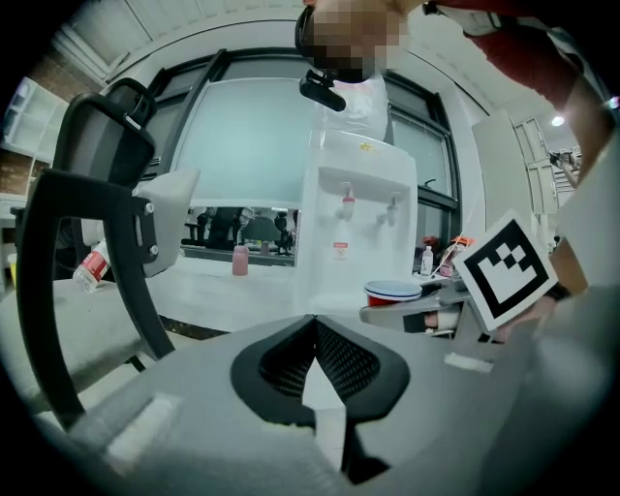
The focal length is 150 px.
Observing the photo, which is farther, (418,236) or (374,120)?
(418,236)

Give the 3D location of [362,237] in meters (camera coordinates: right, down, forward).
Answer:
(0.127, -0.017, 0.336)

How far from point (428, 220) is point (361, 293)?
1499 mm

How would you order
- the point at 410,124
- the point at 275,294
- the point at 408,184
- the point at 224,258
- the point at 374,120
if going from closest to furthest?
the point at 408,184, the point at 374,120, the point at 275,294, the point at 224,258, the point at 410,124

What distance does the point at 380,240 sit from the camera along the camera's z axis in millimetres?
341

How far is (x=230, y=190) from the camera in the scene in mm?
900

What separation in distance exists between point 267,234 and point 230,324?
0.610 meters

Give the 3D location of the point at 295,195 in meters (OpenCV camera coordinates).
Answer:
(-0.090, -0.338, 0.956)

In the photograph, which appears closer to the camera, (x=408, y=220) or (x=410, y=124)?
(x=408, y=220)

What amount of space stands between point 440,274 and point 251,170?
1.660 meters

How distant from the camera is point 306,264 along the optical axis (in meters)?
0.295

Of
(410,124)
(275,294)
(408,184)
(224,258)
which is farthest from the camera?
(410,124)

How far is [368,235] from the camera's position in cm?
33.7

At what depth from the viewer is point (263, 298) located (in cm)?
58.8

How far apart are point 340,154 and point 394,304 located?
0.299 metres

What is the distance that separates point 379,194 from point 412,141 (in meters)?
1.297

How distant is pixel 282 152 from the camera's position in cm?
91.2

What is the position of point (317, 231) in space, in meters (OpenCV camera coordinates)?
(0.017, -0.031, 0.317)

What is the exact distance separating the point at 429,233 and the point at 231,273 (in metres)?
1.786

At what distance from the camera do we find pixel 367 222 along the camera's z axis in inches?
13.21

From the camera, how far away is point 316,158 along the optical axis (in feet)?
0.919

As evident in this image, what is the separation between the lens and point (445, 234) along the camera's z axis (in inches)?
46.20

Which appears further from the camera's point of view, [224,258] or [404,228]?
[224,258]
